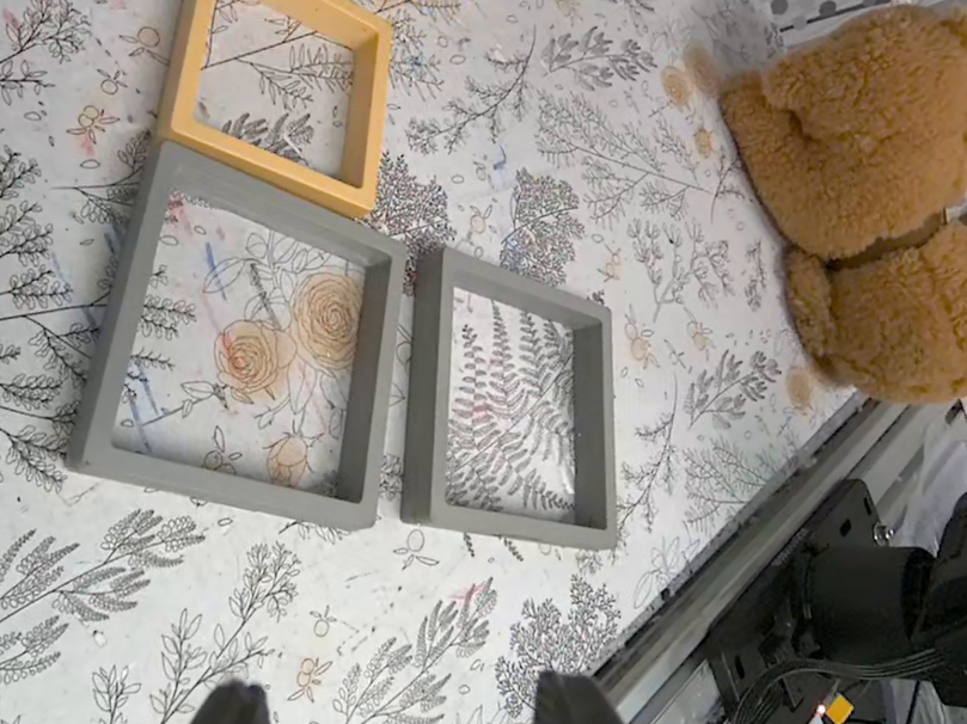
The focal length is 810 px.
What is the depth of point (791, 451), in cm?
52.0
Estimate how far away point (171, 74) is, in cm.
31.0
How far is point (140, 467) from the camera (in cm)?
25.7
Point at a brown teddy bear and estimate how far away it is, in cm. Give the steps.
Location: (858, 120)
Edges: (874, 11), (901, 401)
Apparent size = sqrt((901 - 874)^2 + (401 - 11)^2) = 391 px
Physical size: about 24.7 cm
Depth = focal length * physical size / apparent size = 810 * 24.7 / 391 = 51.2 cm
